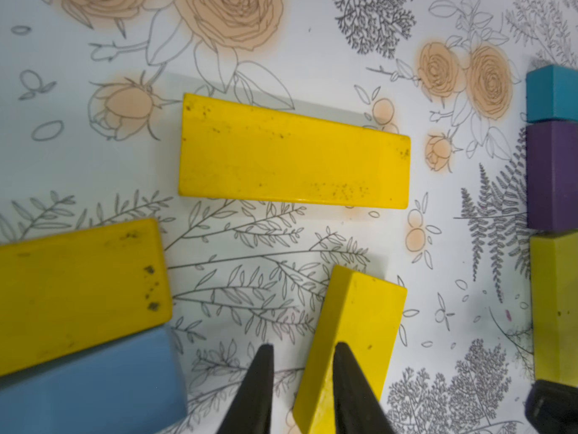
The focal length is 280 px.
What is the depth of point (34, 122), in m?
0.083
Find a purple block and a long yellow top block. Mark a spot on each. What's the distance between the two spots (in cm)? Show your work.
Purple block: at (554, 168), depth ≈ 16.4 cm
Long yellow top block: at (254, 152), depth ≈ 9.4 cm
Difference in the image plane ≈ 16.3 cm
Depth difference = 16.4 - 9.4 = 7.0 cm
Total distance = √(difference in the image plane² + depth difference²) = √(16.3² + 7.0²) = 17.7 cm
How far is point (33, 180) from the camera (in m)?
0.083
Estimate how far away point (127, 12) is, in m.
0.092
